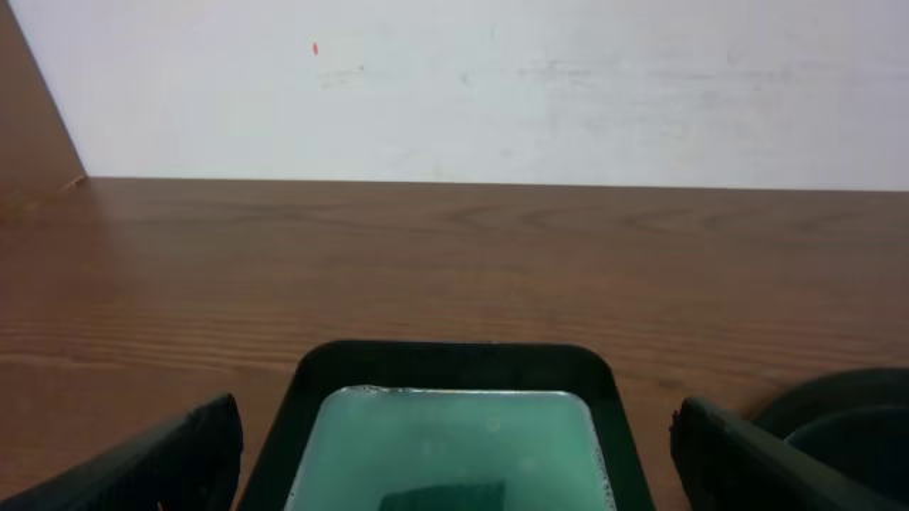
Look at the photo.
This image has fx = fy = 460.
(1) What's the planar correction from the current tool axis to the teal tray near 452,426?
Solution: Left: 0.3 centimetres and down: 14.5 centimetres.
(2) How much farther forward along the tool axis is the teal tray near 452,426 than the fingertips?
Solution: About 13.6 centimetres.
